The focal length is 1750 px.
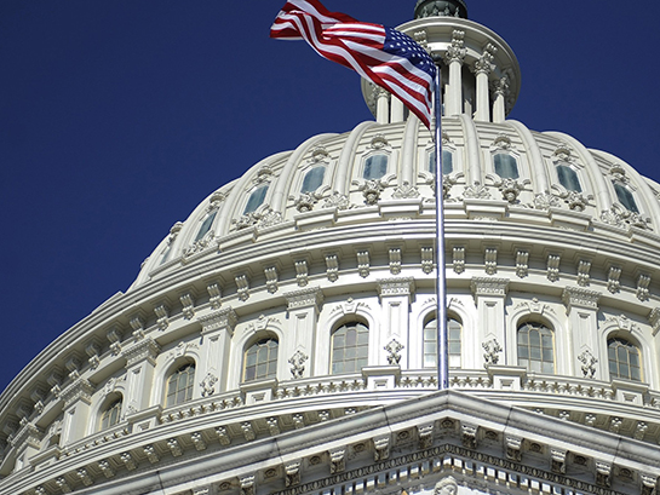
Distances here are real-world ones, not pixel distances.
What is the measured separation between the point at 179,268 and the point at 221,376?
6.77m

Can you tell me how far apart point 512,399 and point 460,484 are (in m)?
22.1

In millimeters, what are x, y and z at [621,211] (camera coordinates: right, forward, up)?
(10313, 61503, 1290)

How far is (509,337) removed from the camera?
2106 inches

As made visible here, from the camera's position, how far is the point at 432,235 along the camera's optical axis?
55702mm

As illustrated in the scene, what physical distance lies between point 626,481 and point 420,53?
18812 millimetres

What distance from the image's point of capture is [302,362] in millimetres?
53068

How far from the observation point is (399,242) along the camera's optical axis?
55.8m

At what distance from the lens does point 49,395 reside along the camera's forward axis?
61.5 meters

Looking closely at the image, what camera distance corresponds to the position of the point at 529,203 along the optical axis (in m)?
59.8

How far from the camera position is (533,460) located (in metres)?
26.7

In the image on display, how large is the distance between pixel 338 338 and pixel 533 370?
6364mm

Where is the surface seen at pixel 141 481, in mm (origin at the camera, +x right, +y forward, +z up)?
(-2829, 26382, -3505)

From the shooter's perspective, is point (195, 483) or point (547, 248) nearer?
point (195, 483)

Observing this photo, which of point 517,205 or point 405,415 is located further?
point 517,205

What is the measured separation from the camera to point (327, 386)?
5107cm

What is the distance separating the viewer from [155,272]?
6308 cm

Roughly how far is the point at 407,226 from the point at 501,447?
2938 cm

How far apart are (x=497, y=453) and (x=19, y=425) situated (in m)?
38.0

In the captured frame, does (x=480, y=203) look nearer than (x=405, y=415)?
No

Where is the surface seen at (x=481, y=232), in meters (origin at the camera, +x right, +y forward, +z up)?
(4.83, 55.78, 0.47)
